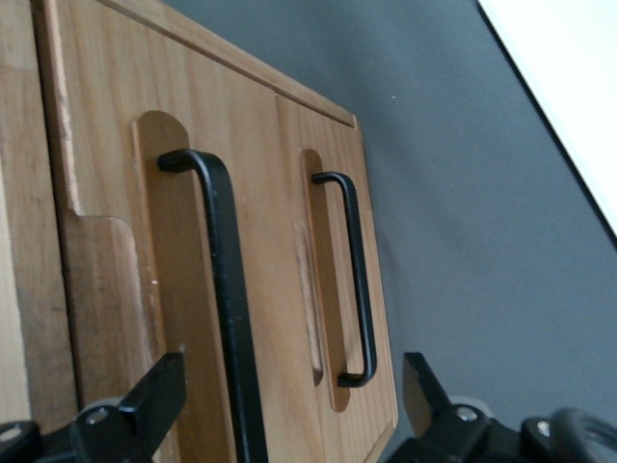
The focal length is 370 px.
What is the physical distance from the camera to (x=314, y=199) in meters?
0.293

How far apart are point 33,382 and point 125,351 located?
0.031 metres

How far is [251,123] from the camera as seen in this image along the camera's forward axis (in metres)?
0.232

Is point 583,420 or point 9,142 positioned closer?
point 583,420

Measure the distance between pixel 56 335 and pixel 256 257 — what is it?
0.369ft

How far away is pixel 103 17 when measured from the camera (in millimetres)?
149

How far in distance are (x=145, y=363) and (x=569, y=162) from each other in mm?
358

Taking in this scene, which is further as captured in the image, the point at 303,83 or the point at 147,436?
the point at 303,83

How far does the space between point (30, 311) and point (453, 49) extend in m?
0.389

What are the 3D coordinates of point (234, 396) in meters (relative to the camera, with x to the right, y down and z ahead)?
(-0.031, 0.066, 0.147)

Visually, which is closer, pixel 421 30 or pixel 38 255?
pixel 38 255

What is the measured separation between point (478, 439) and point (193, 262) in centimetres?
13.1

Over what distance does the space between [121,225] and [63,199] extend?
23 mm

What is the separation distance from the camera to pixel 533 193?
337 millimetres

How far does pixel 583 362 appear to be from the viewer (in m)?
0.329

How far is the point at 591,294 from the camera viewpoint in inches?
12.69

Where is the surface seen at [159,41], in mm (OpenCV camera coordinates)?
(-72, -89, 173)

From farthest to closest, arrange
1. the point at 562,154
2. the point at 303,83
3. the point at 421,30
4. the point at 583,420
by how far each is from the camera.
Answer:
the point at 303,83 → the point at 421,30 → the point at 562,154 → the point at 583,420

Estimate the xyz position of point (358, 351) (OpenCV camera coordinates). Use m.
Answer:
(0.040, 0.107, 0.332)

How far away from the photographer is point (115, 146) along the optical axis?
0.147 meters

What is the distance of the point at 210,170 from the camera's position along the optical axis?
149 mm

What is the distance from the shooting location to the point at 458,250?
37.3 centimetres

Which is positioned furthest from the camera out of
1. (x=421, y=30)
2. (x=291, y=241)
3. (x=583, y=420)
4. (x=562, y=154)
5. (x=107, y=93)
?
(x=421, y=30)
